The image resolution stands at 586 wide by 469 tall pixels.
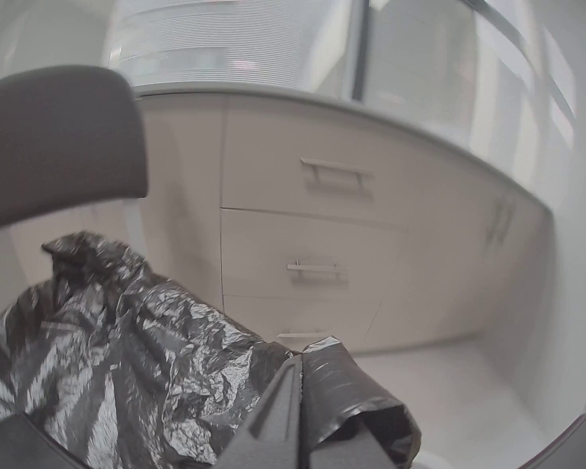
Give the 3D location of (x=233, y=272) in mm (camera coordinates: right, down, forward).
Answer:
(-142, 89, 475)

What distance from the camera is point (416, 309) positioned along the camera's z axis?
600mm

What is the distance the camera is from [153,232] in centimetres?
41.6

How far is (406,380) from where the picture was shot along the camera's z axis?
2.020ft

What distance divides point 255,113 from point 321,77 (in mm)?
588

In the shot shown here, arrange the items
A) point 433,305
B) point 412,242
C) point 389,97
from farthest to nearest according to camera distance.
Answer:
point 389,97 → point 433,305 → point 412,242

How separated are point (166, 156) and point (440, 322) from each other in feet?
3.34

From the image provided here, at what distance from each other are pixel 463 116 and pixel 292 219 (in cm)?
119.6

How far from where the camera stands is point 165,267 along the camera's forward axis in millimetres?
451

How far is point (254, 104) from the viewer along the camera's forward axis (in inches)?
13.63

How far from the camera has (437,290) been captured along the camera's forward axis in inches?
22.79

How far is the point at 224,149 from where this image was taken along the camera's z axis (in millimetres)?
371

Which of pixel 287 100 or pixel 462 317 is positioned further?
pixel 462 317

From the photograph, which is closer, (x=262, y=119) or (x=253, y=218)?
(x=262, y=119)

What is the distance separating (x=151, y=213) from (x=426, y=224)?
660 mm

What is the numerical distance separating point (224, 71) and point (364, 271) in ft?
2.93

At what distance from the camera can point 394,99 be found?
797 millimetres

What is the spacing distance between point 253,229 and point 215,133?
0.678ft

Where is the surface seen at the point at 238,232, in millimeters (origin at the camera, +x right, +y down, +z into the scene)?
(-119, -5, 438)

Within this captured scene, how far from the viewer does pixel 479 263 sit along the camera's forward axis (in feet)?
1.84

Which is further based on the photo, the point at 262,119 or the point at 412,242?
the point at 412,242

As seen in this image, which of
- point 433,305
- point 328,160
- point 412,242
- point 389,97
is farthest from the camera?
point 389,97

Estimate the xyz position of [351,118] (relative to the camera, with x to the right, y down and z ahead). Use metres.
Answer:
(0.114, -0.231, 0.371)
